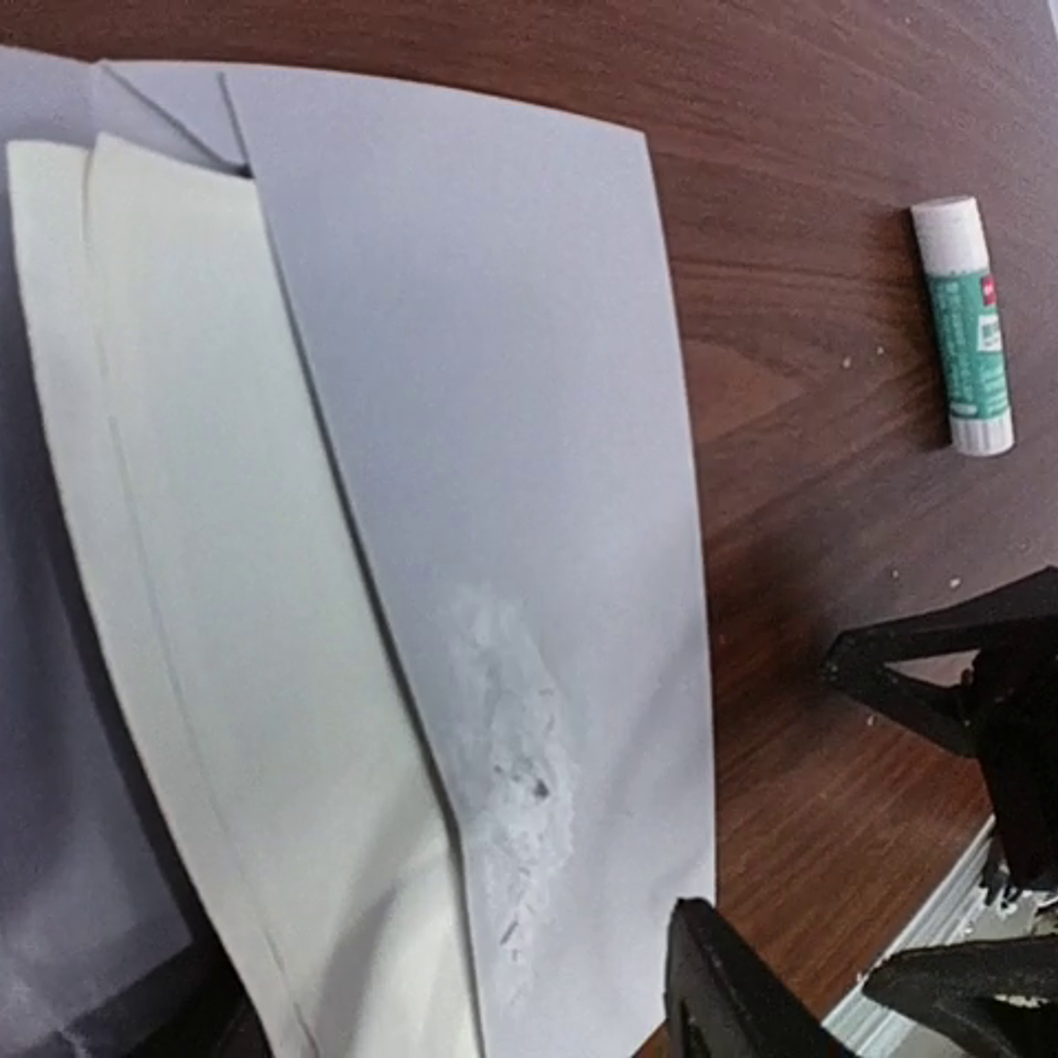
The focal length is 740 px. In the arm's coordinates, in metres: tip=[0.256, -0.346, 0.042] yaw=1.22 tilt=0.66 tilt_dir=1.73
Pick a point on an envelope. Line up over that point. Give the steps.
Envelope: pixel (470, 241)
Where the gripper would land: (391, 846)
Error right in the image ≈ 0.017 m
Error up in the image ≈ 0.101 m
Image right, in the arm's axes = (cos(yaw), sin(yaw)) = (cos(1.22), sin(1.22)) = (0.344, 0.939)
Image up, in the arm's axes = (-sin(yaw), cos(yaw)) = (-0.939, 0.344)
Move = error right * image right + error up * image up = 0.017 * (0.344, 0.939) + 0.101 * (-0.939, 0.344) = (-0.089, 0.051) m
Target = tip + move = (0.256, -0.346) + (-0.089, 0.051) = (0.167, -0.295) m
Length of the move = sqrt((-0.089)^2 + 0.051^2) = 0.103 m
Lined up before moving (within 0.02 m)? 0.103 >= 0.02, so no
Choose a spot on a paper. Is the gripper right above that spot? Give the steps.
Paper: pixel (283, 754)
Where the gripper would land: (391, 846)
Error right in the image ≈ -0.017 m
Error up in the image ≈ 0.020 m
Image right, in the arm's axes = (cos(yaw), sin(yaw)) = (cos(1.22), sin(1.22)) = (0.344, 0.939)
Image up, in the arm's axes = (-sin(yaw), cos(yaw)) = (-0.939, 0.344)
Move = error right * image right + error up * image up = -0.017 * (0.344, 0.939) + 0.020 * (-0.939, 0.344) = (-0.025, -0.009) m
Target = tip + move = (0.256, -0.346) + (-0.025, -0.009) = (0.231, -0.355) m
Length of the move = sqrt((-0.025)^2 + (-0.009)^2) = 0.027 m
Lined up (within 0.02 m)? 0.027 >= 0.02, so no
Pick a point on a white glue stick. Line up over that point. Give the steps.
White glue stick: pixel (944, 221)
Where the gripper would land: (391, 846)
Error right in the image ≈ 0.184 m
Error up in the image ≈ 0.145 m
Image right, in the arm's axes = (cos(yaw), sin(yaw)) = (cos(1.22), sin(1.22)) = (0.344, 0.939)
Image up, in the arm's axes = (-sin(yaw), cos(yaw)) = (-0.939, 0.344)
Move = error right * image right + error up * image up = 0.184 * (0.344, 0.939) + 0.145 * (-0.939, 0.344) = (-0.073, 0.223) m
Target = tip + move = (0.256, -0.346) + (-0.073, 0.223) = (0.183, -0.123) m
Length of the move = sqrt((-0.073)^2 + 0.223^2) = 0.235 m
Lined up before moving (within 0.02 m)? 0.235 >= 0.02, so no
